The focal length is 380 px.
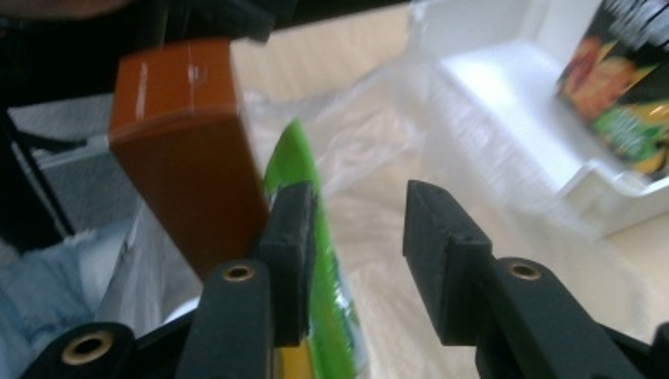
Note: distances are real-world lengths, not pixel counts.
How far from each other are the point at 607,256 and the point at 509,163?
0.363 feet

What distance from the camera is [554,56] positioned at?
462mm

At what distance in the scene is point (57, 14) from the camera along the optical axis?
0.992ft

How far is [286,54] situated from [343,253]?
1.019ft

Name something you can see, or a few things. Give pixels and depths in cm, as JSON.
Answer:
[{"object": "brown box", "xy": [184, 151], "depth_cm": 14.0}]

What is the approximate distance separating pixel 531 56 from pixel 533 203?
0.803 feet

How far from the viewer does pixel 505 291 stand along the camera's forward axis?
63mm

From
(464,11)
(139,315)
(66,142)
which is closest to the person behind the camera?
(139,315)

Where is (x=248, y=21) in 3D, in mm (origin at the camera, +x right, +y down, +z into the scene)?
(-63, -122, 271)

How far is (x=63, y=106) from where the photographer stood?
5.053 ft

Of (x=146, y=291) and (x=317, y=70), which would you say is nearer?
(x=146, y=291)

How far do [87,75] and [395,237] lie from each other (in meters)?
1.469

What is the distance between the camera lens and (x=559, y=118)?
0.397m

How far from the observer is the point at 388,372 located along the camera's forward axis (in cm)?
24.7

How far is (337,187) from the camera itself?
0.275m

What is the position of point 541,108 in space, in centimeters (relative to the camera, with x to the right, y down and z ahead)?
(22.4, -8.8, 40.9)

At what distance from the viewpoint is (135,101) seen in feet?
0.455

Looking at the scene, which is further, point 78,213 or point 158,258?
point 78,213
